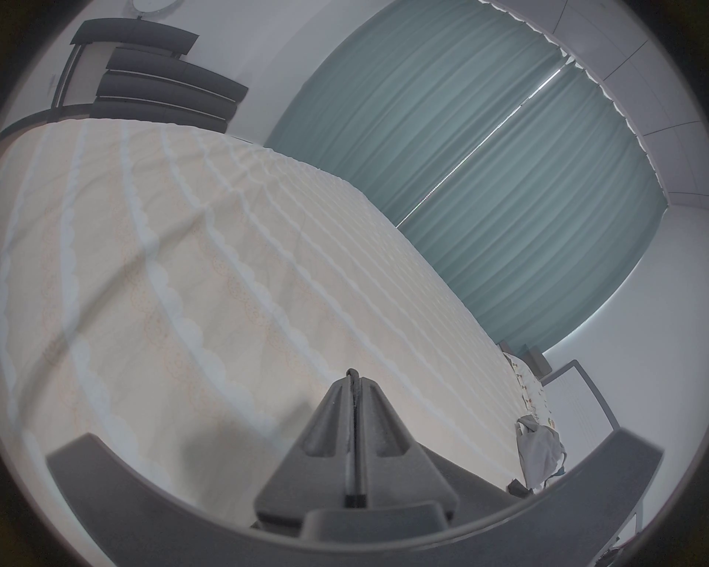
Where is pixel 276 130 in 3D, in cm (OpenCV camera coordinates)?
(-81.9, -161.8, 160.2)

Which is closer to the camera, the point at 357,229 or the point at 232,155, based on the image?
the point at 232,155

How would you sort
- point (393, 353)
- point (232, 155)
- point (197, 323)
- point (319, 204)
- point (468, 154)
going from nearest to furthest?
point (197, 323)
point (393, 353)
point (232, 155)
point (319, 204)
point (468, 154)

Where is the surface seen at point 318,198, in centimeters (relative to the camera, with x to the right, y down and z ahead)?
(-9.4, -23.2, 48.7)

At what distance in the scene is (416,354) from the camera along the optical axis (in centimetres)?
29.9

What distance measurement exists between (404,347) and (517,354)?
1.860m

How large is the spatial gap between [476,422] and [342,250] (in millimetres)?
433

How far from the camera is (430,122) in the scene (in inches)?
43.79

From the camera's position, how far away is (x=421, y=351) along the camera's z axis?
0.318 meters

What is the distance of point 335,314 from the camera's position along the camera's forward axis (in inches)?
9.19

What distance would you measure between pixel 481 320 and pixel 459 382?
136.9cm

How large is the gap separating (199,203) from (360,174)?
1.514 metres

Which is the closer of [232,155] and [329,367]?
[329,367]

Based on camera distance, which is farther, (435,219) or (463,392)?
(435,219)

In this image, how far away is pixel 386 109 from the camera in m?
1.185

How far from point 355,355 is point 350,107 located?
6.253 ft

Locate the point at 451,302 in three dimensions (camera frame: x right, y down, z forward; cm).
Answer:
(42.3, 8.2, 77.6)

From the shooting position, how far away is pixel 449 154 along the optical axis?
45.11 inches

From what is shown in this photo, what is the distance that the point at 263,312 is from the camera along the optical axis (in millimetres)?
167

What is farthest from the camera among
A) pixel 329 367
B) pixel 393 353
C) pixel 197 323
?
pixel 393 353

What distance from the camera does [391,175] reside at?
53.42 inches

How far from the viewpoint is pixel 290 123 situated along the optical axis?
1.514m

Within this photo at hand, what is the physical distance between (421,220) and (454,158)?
53.3 centimetres
